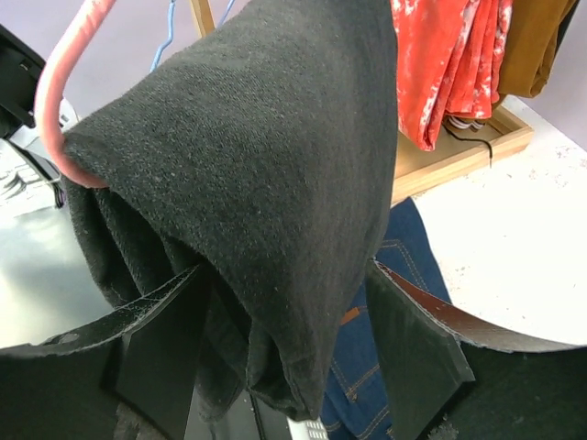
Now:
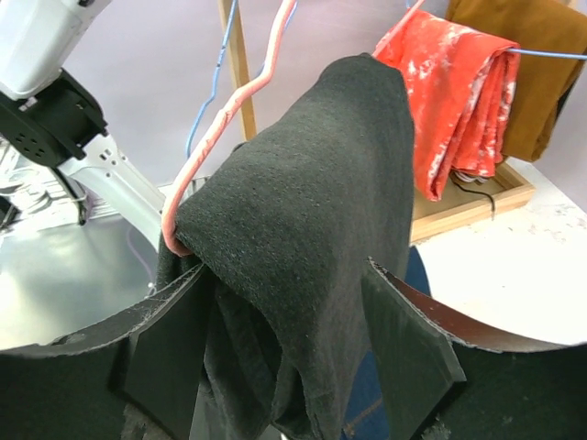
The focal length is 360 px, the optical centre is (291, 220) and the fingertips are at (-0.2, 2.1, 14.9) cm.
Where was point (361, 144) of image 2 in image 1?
[337, 47]
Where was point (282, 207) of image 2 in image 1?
[231, 117]
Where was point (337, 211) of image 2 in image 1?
[308, 127]
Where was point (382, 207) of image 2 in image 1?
[364, 134]
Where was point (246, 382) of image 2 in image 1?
[213, 348]
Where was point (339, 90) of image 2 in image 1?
out of view
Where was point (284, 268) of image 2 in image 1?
[238, 198]
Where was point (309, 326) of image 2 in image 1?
[278, 276]
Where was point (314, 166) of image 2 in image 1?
[274, 66]
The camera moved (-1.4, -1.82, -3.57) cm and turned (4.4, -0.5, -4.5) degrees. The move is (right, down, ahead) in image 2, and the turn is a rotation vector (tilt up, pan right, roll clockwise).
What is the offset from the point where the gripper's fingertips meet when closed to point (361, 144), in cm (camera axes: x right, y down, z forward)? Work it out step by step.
Match in image 1: (337, 47)
Lens distortion: small
Corrected for the turn = (337, 47) rotated by (-4.4, 0.5, 4.5) degrees = (351, 84)
Shift in y = 84 − 144 = -60 px
Pixels from centre = 84 − 220 = -136 px
Depth = (focal length × move down − pixels from centre × move ahead) / shift = (360 × (-1.82) − (-136) × (-3.57)) / (-60) = (-655.2 − 485.52) / (-60) = -1140.72 / (-60) = 19.0 cm
Right of the camera = (x − centre x) × depth / focal length = (361 − 291) × 19.0 / 360 = 3.7 cm
Down from the camera = (y − centre y) × depth / focal length = (144 − 220) × 19.0 / 360 = -4.0 cm
From the fingertips = (right, down, depth) − fingertips = (3.7, -4.0, 19.0) − (-0.2, 2.1, 14.9) = (3.9, -6.1, 4.1) cm
Between the fingers? no
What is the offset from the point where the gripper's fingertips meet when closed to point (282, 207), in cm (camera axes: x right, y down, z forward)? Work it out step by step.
Match in image 1: (231, 117)
Lens distortion: small
Corrected for the turn = (231, 117) rotated by (-4.4, 0.5, 4.5) degrees = (242, 142)
Shift in y = 142 − 207 = -65 px
Pixels from centre = 142 − 220 = -78 px
Depth = (focal length × move down − pixels from centre × move ahead) / shift = (360 × (-1.82) − (-78) × (-3.57)) / (-65) = (-655.2 − 278.46) / (-65) = -933.66 / (-65) = 14.4 cm
Right of the camera = (x − centre x) × depth / focal length = (282 − 291) × 14.4 / 360 = -0.4 cm
Down from the camera = (y − centre y) × depth / focal length = (207 − 220) × 14.4 / 360 = -0.5 cm
From the fingertips = (right, down, depth) − fingertips = (-0.4, -0.5, 14.4) − (-0.2, 2.1, 14.9) = (-0.2, -2.6, -0.5) cm
Between the fingers? no
